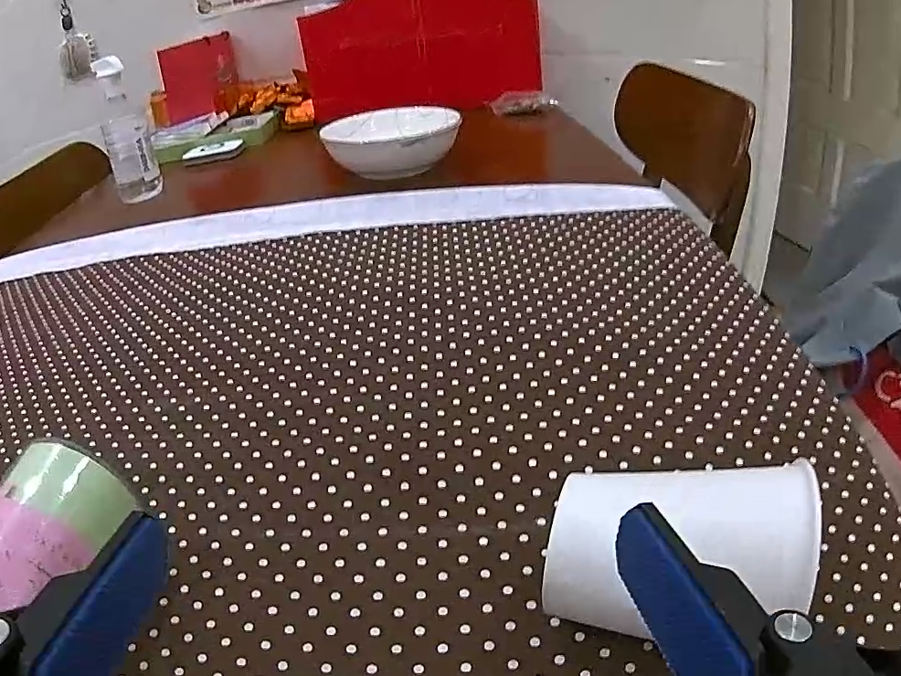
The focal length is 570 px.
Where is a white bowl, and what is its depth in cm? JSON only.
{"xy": [388, 142], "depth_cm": 56.8}
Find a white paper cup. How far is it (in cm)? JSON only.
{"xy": [707, 531], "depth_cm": 14.5}
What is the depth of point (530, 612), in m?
0.20
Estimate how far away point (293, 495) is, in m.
0.26
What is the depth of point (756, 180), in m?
1.12
